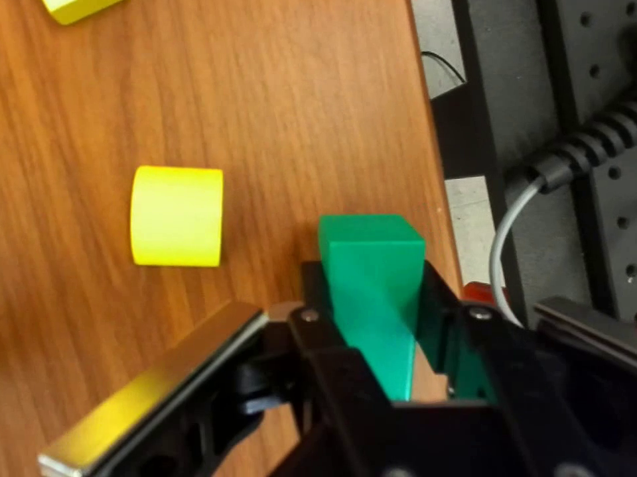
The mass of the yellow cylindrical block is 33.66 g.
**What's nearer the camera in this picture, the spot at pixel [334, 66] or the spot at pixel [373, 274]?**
The closer one is the spot at pixel [373, 274].

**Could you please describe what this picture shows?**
The picture shows a robotic gripper with black fingers around a green rectangular block above a wood-grain surface, with a yellow cylindrical block nearby, part of another yellow object at the top edge, and a grey cable to the right.

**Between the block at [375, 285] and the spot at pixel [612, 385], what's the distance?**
I get 6.8 centimetres.

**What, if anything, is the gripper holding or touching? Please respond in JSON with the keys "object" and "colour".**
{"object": "rectangular block", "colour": "green"}

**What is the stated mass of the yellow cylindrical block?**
33.66 g

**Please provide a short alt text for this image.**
A black gripper closes around a green block beside a yellow block on a wooden tabletop.

